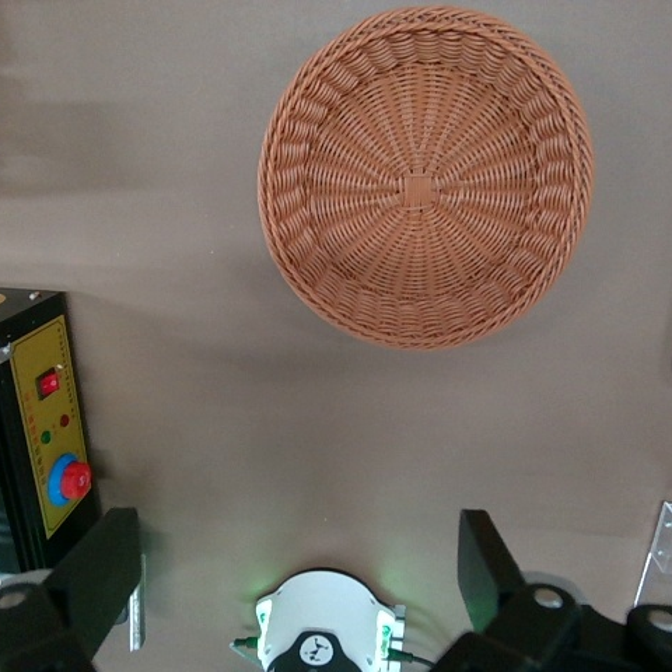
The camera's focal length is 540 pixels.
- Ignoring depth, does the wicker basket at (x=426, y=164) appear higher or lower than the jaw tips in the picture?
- higher
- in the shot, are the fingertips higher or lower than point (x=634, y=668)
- higher
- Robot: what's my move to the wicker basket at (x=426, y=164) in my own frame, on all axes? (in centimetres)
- 9.2 cm right, 16.1 cm up, 38.3 cm forward
